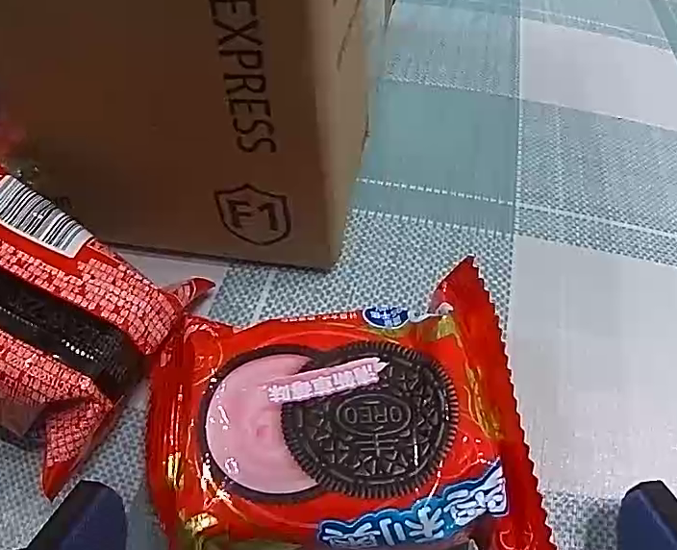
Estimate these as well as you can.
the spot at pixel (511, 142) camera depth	20.6 centimeters
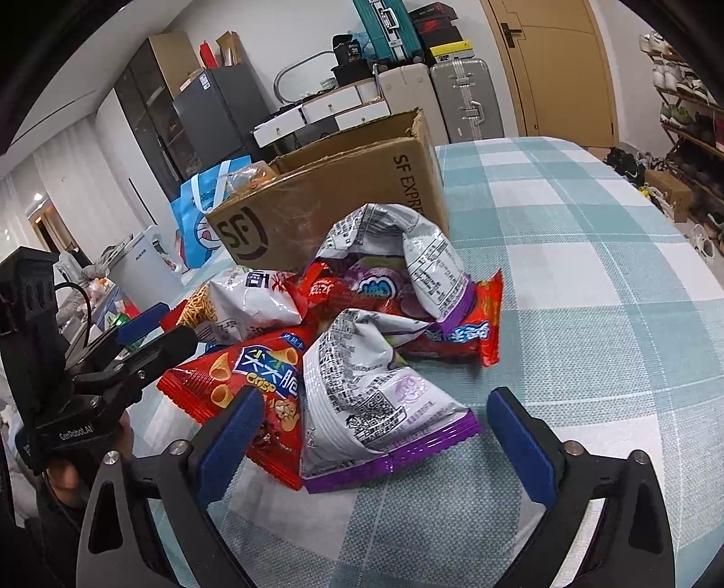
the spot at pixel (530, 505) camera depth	9.0 centimeters
